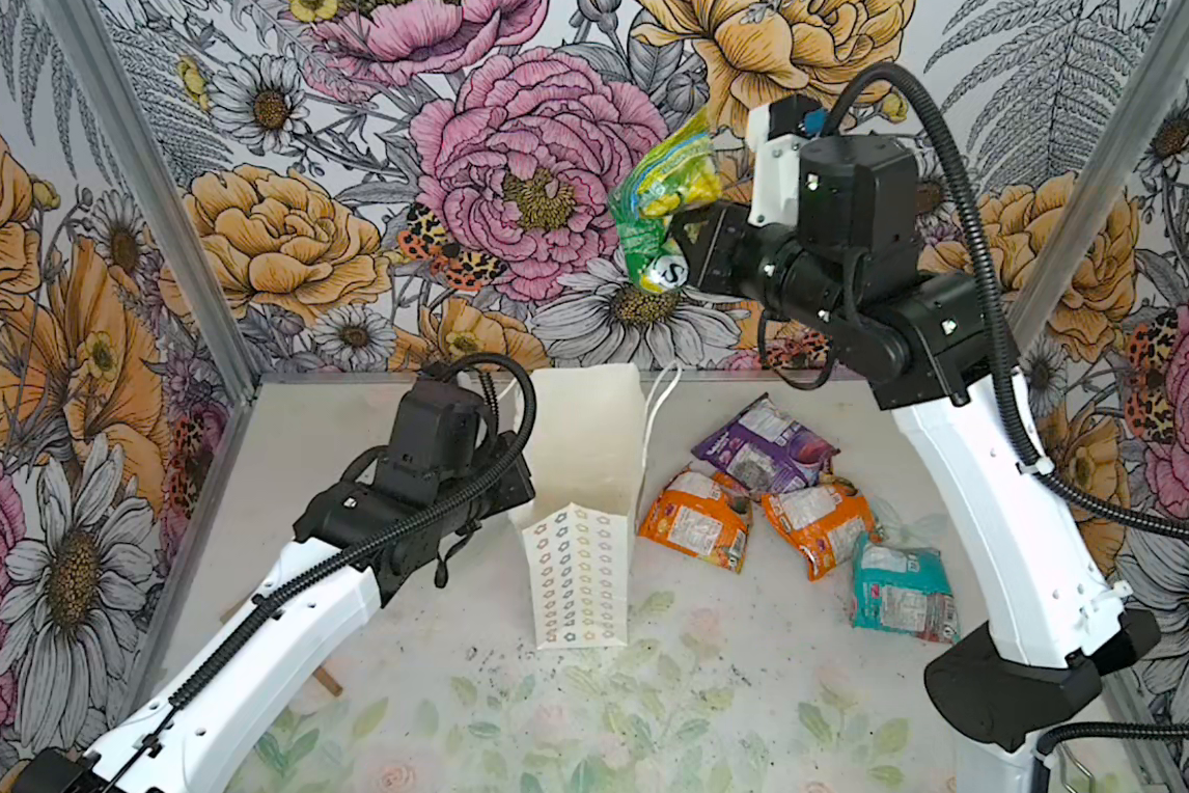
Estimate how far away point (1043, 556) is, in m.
0.469
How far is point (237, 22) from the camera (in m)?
0.872
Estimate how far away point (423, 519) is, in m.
0.563
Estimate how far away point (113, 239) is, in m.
0.942
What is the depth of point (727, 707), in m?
0.904
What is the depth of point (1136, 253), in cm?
96.5
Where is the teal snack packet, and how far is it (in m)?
(889, 591), 0.950 m
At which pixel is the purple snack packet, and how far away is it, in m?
(766, 449), 1.054 m
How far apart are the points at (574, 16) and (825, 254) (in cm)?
54.7
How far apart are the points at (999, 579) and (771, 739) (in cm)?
46.2
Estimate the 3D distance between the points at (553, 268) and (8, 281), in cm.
62.8
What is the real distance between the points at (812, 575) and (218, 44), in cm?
93.9
